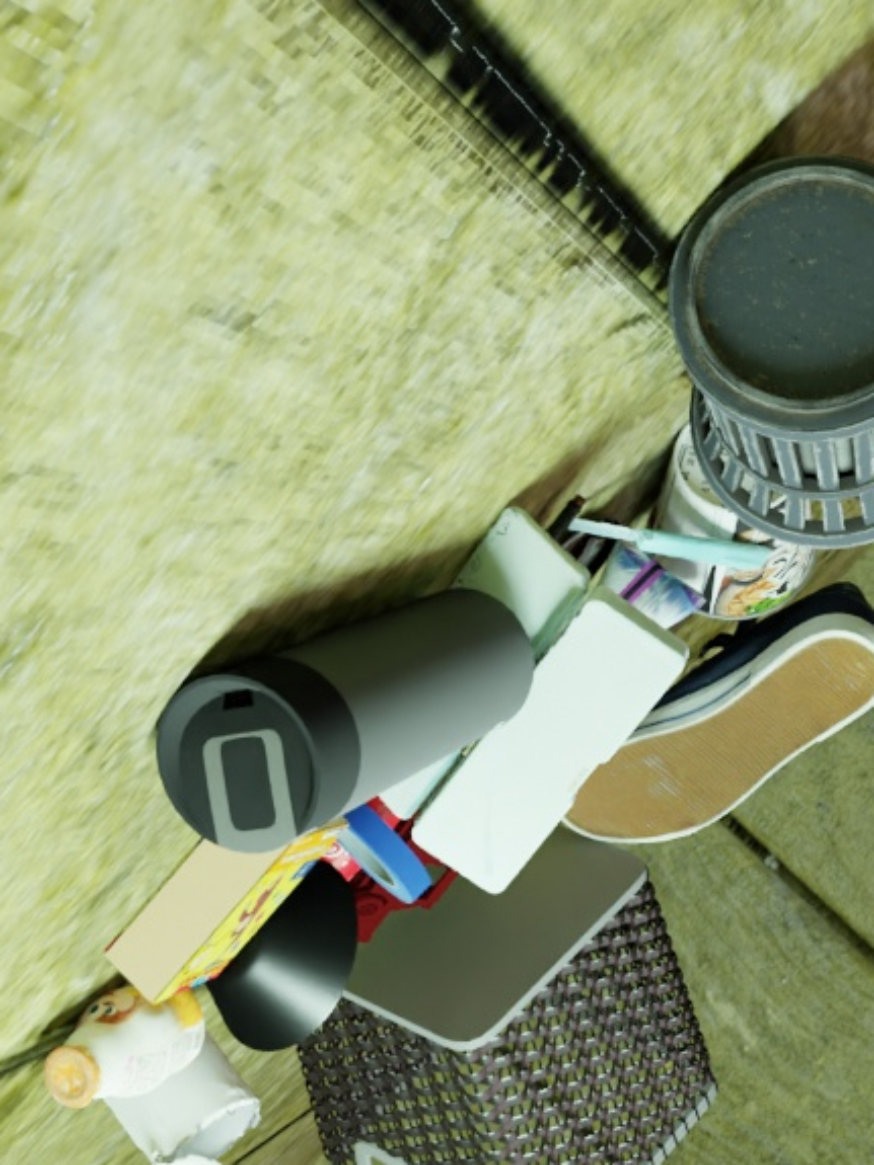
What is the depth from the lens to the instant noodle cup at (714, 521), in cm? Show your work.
Edge pixels: (670, 450), (805, 584)
Physical size across the view ≈ 13.1 cm
Size in pixels = √((805 - 670)² + (584 - 450)²) = 190 px
Focal length ≈ 1860 px
Distance = focal length × physical size / size in pixels = 1860 × 13.1 / 190 = 128.2 cm
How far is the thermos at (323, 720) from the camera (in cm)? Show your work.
Edge pixels: (165, 787), (535, 656)
Physical size across the view ≈ 19.2 cm
Size in pixels = √((535 - 165)² + (787 - 656)²) = 393 px
Distance = focal length × physical size / size in pixels = 1860 × 19.2 / 393 = 90.9 cm
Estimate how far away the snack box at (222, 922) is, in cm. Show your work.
Edge pixels: (325, 826), (164, 1002)
Physical size across the view ≈ 13.7 cm
Size in pixels = √((325 - 164)² + (1002 - 826)²) = 239 px
Distance = focal length × physical size / size in pixels = 1860 × 13.7 / 239 = 106.6 cm
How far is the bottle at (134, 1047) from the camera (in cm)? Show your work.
Edge pixels: (43, 1079), (201, 1010)
Physical size across the view ≈ 10.1 cm
Size in pixels = √((201 - 43)² + (1079 - 1010)²) = 172 px
Distance = focal length × physical size / size in pixels = 1860 × 10.1 / 172 = 109.2 cm
